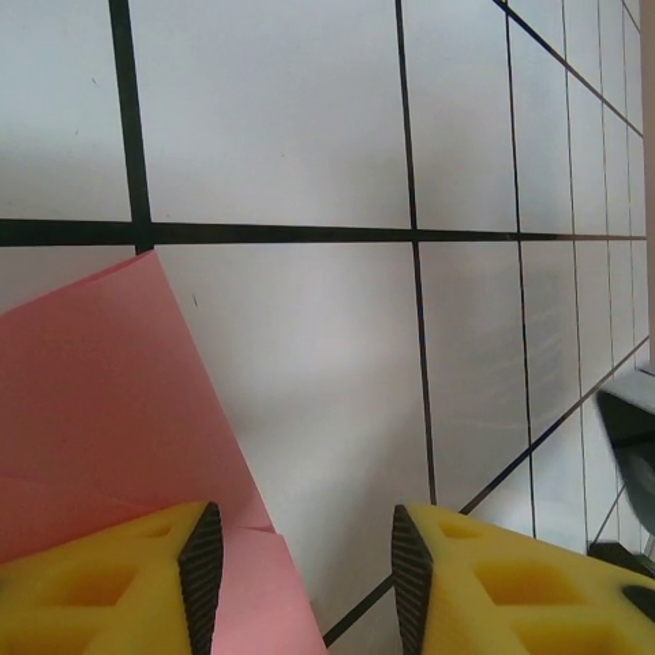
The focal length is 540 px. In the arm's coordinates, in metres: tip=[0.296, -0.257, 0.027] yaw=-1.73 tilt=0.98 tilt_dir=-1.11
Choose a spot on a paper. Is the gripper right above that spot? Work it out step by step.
Paper: at (64, 419)
Where the gripper would land: (229, 507)
Error right in the picture ≈ -0.035 m
Error up in the picture ≈ 0.021 m
Picture right, in the arm's axes = (cos(yaw), sin(yaw)) = (cos(-1.73), sin(-1.73)) = (-0.159, -0.987)
Picture up, in the arm's axes = (-sin(yaw), cos(yaw)) = (0.987, -0.159)
Move = error right × picture right + error up × picture up = -0.035 × (-0.159, -0.987) + 0.021 × (0.987, -0.159) = (0.026, 0.031) m
New position = tip + move = (0.296, -0.257) + (0.026, 0.031) = (0.322, -0.226) m
Distance to move = √(0.026² + 0.031²) = 0.040 m
Lined up (within 0.02 m)? 0.040 ≥ 0.02, so no
